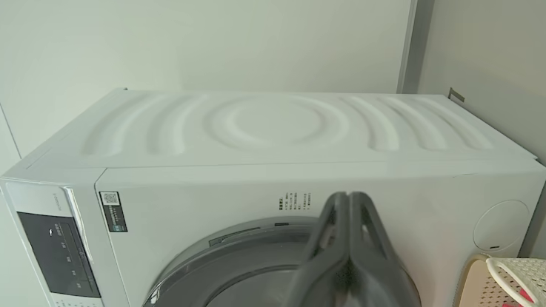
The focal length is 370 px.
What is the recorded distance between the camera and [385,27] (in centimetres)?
100.3

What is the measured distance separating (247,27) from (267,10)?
0.220 ft

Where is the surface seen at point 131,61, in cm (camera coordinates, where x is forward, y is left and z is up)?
(101.9, 35.1, 22.6)

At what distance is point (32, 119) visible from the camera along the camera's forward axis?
1054mm

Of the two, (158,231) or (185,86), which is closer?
(158,231)

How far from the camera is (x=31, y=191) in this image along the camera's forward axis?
0.478 meters

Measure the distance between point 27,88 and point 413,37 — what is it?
1010 mm

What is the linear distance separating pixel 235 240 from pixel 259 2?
69.6cm

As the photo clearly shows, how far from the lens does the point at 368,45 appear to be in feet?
3.343

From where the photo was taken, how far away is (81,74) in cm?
102.0

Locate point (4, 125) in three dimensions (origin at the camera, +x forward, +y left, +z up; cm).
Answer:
(105.3, 68.2, 6.6)

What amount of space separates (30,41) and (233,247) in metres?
0.813

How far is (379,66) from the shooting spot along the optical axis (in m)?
1.037

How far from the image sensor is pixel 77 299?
558 millimetres

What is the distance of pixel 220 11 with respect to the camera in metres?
0.989

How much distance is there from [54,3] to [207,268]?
0.785 m

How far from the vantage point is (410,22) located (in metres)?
0.999

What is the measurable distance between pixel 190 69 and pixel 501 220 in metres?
0.837

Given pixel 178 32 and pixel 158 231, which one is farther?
pixel 178 32

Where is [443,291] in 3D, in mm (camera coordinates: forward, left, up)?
(565, -289, -235)
